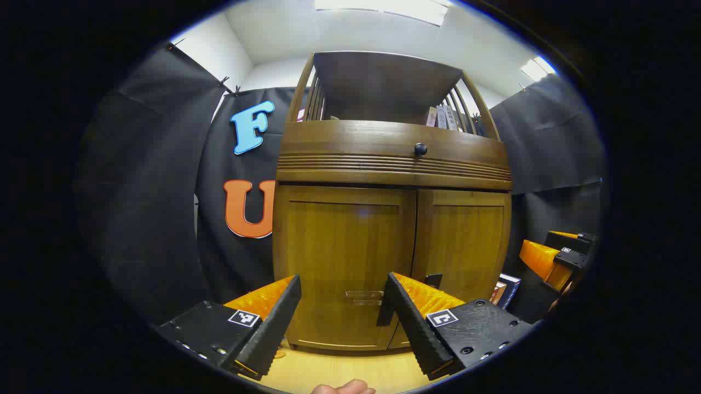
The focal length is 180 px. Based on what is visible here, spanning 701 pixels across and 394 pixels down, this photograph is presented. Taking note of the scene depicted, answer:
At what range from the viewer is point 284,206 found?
0.305 meters

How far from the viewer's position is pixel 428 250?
0.306 meters

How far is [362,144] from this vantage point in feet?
1.043

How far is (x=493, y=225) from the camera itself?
0.308m

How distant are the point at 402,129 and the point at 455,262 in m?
0.340

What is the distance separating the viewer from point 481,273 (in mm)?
299

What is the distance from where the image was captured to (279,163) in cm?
30.8

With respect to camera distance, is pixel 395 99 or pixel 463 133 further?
pixel 395 99

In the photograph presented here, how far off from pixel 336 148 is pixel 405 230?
0.714ft

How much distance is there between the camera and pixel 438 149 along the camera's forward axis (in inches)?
12.56

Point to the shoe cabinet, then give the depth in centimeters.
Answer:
(391, 219), 31.1 centimeters

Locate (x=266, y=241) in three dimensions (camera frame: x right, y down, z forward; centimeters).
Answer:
(-36.7, 21.6, 69.8)

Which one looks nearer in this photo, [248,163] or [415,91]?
[415,91]

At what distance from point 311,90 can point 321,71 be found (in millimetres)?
161

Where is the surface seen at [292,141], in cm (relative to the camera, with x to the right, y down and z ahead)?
(-11.3, -12.9, 31.8)

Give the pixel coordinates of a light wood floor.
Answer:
[350,369]

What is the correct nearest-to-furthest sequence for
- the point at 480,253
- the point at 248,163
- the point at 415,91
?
the point at 480,253
the point at 415,91
the point at 248,163

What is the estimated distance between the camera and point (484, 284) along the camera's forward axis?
0.979 ft

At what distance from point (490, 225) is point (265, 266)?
85.5 centimetres
